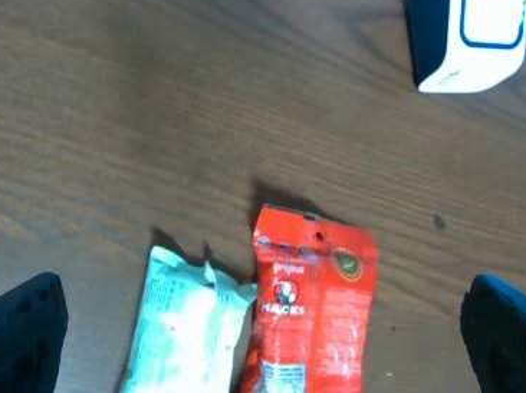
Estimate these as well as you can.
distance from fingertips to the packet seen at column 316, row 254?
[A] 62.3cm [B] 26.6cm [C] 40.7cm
B
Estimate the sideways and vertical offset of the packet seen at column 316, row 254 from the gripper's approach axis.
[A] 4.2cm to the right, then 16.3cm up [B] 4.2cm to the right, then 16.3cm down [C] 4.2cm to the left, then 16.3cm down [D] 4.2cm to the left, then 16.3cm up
B
